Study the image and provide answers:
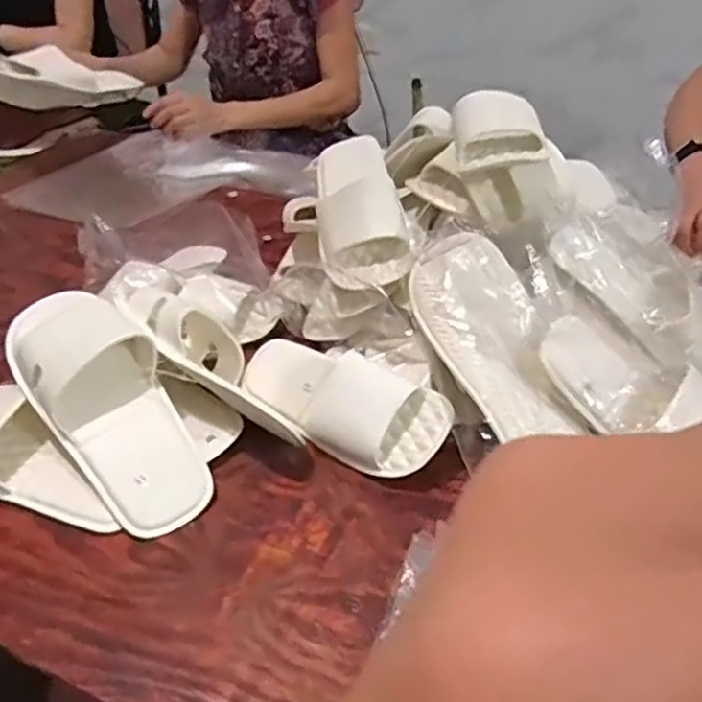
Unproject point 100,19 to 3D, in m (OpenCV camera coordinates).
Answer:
(-0.750, -0.991, 2.042)

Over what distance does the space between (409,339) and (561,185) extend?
0.791ft

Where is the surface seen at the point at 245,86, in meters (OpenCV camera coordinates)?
(-0.213, -0.531, 1.372)

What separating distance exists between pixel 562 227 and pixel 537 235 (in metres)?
0.043

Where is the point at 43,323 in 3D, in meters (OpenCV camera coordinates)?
(-0.300, -0.027, 0.667)

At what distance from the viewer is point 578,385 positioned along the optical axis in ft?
2.057

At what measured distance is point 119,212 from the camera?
3.666 feet

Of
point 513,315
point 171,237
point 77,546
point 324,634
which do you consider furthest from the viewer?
point 171,237

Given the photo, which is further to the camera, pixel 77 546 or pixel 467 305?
pixel 467 305

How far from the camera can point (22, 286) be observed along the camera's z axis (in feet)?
3.080

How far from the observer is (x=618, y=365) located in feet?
2.188

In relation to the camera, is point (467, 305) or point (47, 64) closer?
point (467, 305)

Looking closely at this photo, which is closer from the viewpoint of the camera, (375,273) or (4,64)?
(375,273)

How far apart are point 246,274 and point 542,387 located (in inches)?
17.89

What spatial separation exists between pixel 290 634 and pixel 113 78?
101.7 centimetres

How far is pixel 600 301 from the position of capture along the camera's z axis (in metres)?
0.677

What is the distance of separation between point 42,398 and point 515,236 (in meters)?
0.507

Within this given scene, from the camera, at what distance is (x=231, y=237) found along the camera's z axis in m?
0.972

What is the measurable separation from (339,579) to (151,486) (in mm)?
188

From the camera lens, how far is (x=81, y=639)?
20.73 inches

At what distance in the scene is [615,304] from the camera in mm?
679

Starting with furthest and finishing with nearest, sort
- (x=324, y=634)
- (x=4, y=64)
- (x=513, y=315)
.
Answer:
(x=4, y=64) → (x=513, y=315) → (x=324, y=634)

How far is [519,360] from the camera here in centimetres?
66.1
